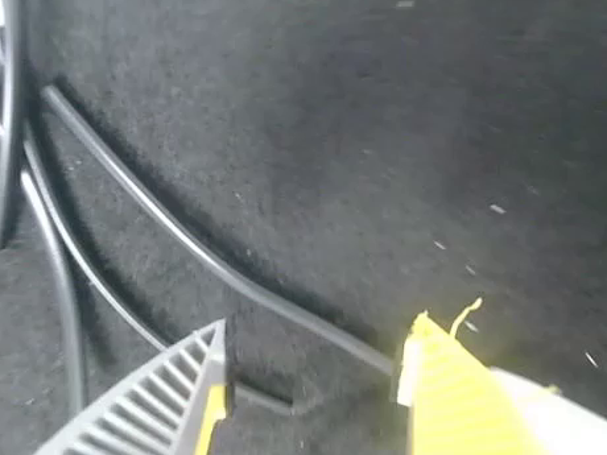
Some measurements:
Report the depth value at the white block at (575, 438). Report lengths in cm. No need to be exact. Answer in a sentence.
It's 18 cm away.
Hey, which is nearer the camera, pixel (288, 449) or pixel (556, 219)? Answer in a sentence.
Pixel (556, 219) is in front.
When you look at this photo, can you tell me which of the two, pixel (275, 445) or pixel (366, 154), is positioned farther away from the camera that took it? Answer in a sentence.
Pixel (275, 445) is more distant.
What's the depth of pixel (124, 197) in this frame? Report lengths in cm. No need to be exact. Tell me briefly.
15 cm.
